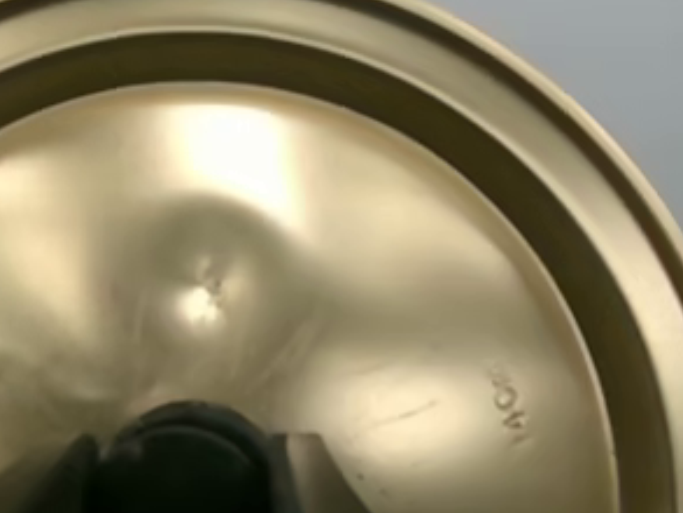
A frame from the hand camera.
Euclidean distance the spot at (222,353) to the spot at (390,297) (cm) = 3.0
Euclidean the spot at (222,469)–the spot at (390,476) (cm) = 3.9
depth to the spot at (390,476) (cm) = 14.7
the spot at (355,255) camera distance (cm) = 15.4
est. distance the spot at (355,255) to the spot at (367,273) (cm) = 0.4
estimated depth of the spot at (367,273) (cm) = 15.4
